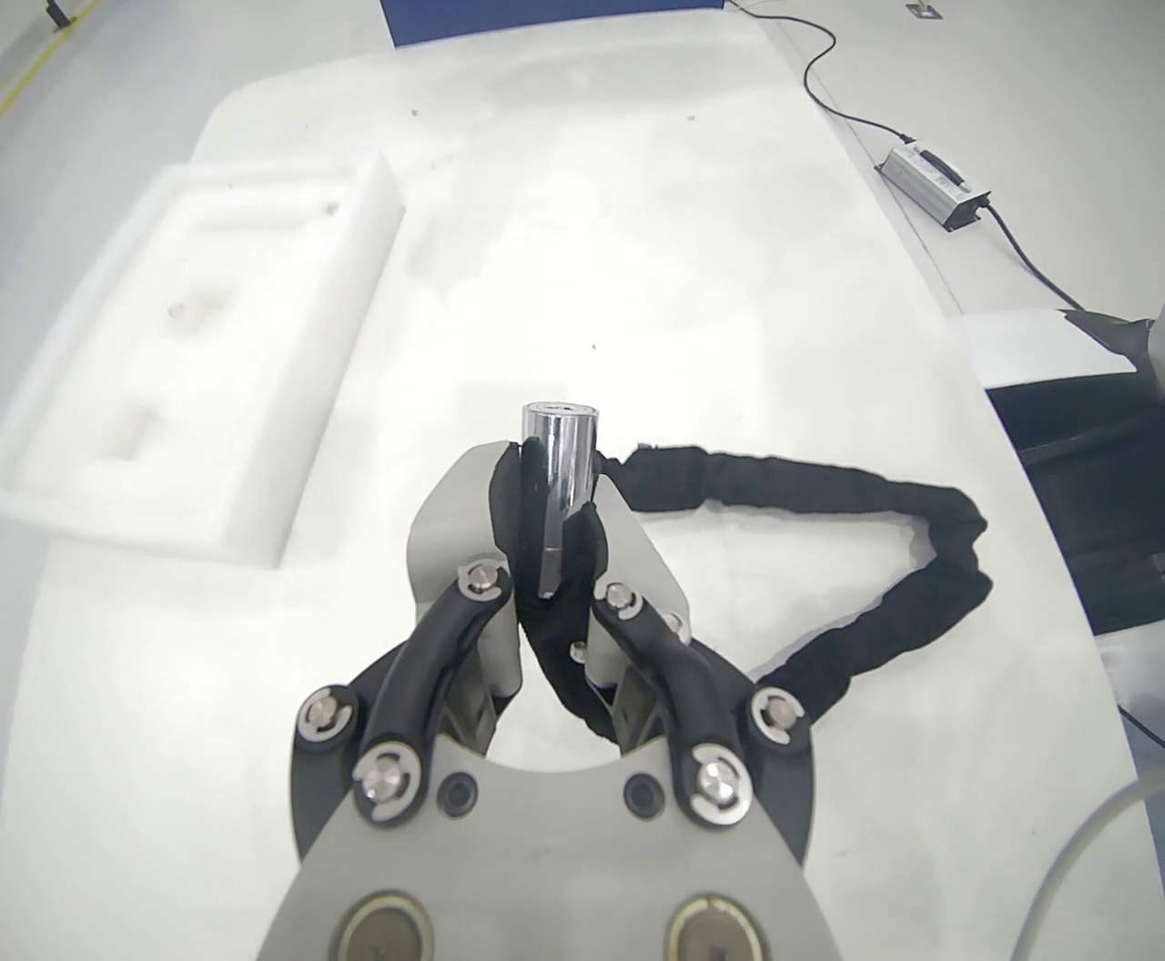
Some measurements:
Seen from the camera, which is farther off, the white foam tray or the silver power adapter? The silver power adapter.
